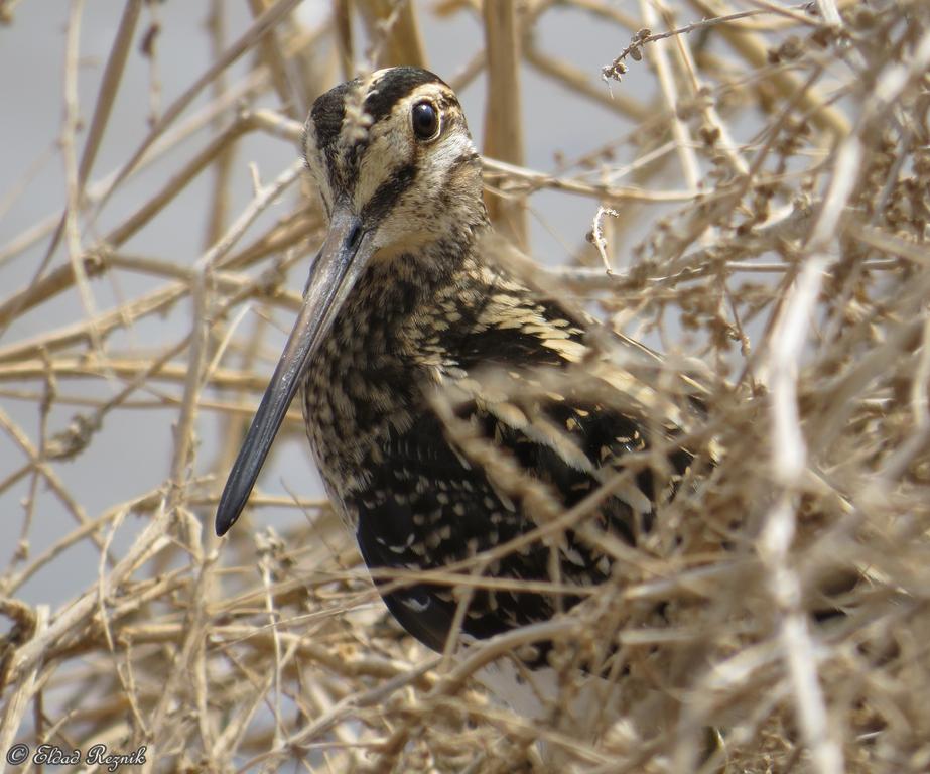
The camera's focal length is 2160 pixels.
**Question:** Estimate how far from the lens the point at (339, 218) is. [millimeters] Reply in plain English.
**Answer:** It's about 400mm away.

**Question:** depth of the snipe bird at (429, 346)
[millimeters] Reply in plain English.
**Answer:** The camera is 413mm from the snipe bird at (429, 346).

**Question:** What depth does the camera see the point at (466, 534) at (millimeters)? Reply in plain English.
**Answer:** That's 388mm.

**Question:** Between the snipe bird at (429, 346) and the point at (69, 625), what's the distance (millimeters)? Reply in plain English.
**Answer:** About 85mm, straight-line.

